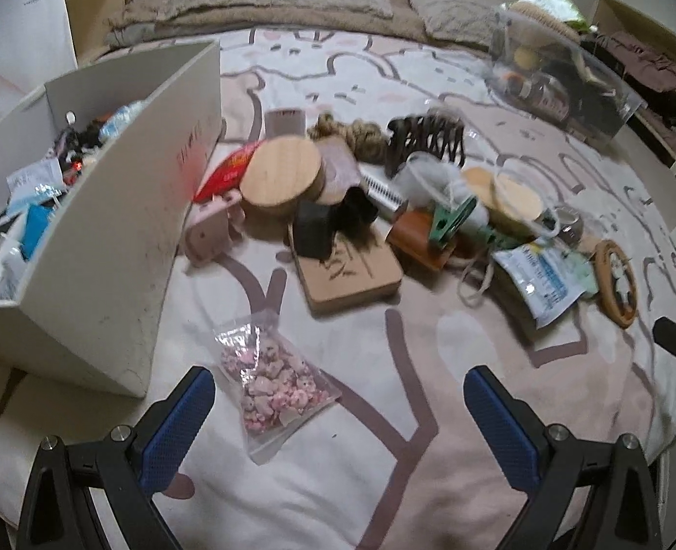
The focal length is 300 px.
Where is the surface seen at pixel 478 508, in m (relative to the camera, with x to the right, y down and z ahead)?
(0.082, 0.135, 0.120)

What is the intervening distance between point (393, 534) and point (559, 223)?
0.277 metres

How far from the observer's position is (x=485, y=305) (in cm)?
20.2

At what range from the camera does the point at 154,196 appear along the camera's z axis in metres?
0.152

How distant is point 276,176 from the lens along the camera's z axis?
20.9cm

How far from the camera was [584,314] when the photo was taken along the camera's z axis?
20.5cm

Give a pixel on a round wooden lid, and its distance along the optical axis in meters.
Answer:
(281, 178), 0.207 meters

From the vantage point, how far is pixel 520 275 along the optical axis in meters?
0.186

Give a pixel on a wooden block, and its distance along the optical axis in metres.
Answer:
[350, 266], 0.193 metres

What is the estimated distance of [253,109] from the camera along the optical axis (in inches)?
13.09

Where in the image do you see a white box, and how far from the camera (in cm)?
(111, 222), 10.7 cm

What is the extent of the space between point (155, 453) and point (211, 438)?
0.087 m

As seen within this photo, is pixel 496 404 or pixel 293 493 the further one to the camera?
pixel 293 493

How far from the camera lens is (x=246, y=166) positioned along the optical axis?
0.715ft

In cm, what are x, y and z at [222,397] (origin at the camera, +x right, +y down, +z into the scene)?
(-6.5, 6.9, 14.9)

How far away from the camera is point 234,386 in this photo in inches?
6.05

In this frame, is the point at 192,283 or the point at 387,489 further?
the point at 192,283

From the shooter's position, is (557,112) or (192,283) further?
(557,112)

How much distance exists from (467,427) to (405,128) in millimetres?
232

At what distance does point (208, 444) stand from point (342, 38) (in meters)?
0.755
